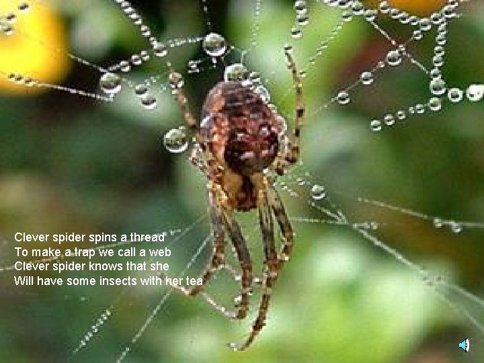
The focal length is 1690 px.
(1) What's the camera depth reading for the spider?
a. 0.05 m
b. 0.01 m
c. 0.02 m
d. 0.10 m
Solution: d.
